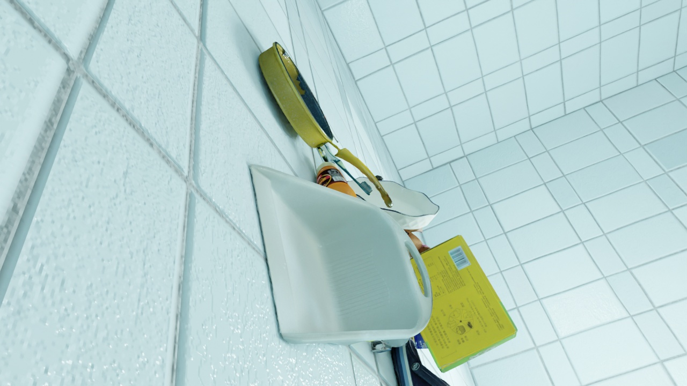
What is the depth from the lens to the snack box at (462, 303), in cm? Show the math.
Opposite edges: (426, 250), (480, 354)
Actual span parallel to the image plane ≈ 22.2 cm
Span in the image = √((480 − 426)² + (354 − 250)²) = 117 px
Focal length ≈ 490 px
Depth = focal length × actual span ÷ span in the image = 490 × 22.2 ÷ 117 = 93.0 cm
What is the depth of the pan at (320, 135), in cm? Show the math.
Opposite edges: (272, 44), (389, 207)
Actual span parallel to the image plane ≈ 36.1 cm
Span in the image = √((389 − 272)² + (207 − 44)²) = 201 px
Depth = focal length × actual span ÷ span in the image = 490 × 36.1 ÷ 201 = 88.0 cm
